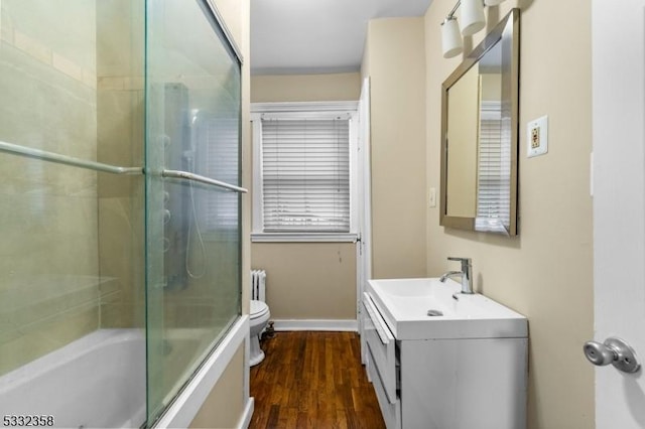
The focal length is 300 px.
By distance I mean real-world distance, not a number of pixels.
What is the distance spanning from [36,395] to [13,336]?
22 cm

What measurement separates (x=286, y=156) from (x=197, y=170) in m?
1.75

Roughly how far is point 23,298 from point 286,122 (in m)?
2.32

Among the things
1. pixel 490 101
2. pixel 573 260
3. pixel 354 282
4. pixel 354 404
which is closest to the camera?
pixel 573 260

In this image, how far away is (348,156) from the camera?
289 cm

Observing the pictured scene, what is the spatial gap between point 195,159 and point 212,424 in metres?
1.03

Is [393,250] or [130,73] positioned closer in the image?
[130,73]

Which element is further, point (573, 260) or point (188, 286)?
point (188, 286)

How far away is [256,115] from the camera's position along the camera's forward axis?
287 cm

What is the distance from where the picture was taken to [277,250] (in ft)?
9.49

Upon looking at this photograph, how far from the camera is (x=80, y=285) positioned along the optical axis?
4.08ft

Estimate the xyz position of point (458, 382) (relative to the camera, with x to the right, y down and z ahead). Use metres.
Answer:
(0.48, 0.60, 1.06)

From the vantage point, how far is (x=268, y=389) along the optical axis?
1939 mm

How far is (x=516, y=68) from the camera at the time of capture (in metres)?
1.12

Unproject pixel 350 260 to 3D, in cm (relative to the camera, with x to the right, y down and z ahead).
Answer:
(27, 44, 287)

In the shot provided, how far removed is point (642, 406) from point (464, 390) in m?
0.65

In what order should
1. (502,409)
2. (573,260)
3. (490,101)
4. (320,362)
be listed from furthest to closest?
(320,362), (490,101), (502,409), (573,260)

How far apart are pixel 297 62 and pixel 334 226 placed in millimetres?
1531

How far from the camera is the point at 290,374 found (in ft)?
6.96

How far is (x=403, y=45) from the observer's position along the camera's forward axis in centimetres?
205

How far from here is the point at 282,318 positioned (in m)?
2.88

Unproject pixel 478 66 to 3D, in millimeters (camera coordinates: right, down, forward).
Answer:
(717, -680, 1364)

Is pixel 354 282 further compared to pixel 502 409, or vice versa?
pixel 354 282
